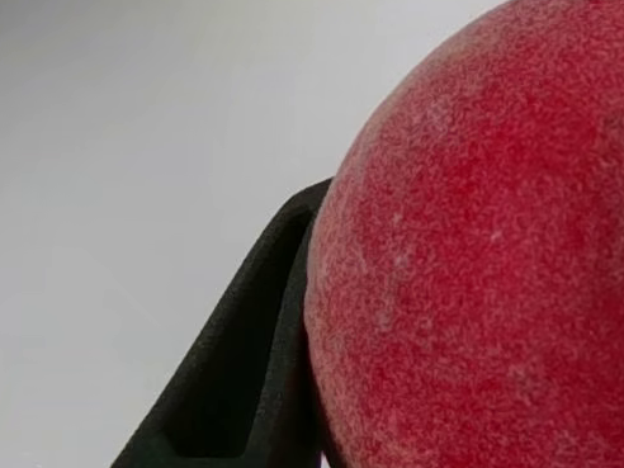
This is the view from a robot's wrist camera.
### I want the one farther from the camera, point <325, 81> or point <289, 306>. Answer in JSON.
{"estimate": "point <325, 81>"}

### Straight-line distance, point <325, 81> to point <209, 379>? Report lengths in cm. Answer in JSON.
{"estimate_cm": 10.7}

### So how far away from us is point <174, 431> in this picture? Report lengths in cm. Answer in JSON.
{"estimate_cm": 8.5}

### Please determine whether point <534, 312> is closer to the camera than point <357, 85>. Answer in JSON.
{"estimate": true}

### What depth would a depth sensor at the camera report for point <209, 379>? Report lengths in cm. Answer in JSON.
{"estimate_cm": 9.0}

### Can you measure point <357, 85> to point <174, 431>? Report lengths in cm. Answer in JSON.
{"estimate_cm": 11.3}

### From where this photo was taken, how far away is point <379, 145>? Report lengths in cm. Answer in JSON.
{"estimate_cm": 8.3}

